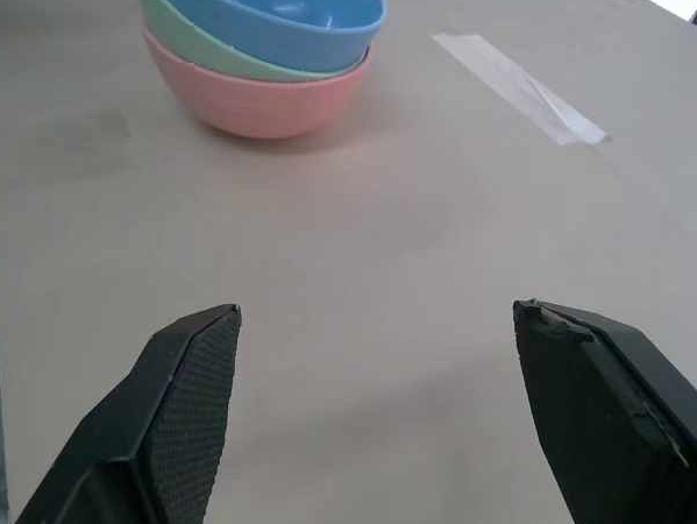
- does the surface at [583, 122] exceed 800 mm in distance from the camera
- No
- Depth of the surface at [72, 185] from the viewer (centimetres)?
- 23.9 cm
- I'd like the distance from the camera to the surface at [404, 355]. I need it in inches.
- 8.0 in
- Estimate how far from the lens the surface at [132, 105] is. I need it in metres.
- 0.287 m
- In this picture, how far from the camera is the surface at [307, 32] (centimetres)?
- 21.6 cm
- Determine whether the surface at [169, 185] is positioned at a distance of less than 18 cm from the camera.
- No
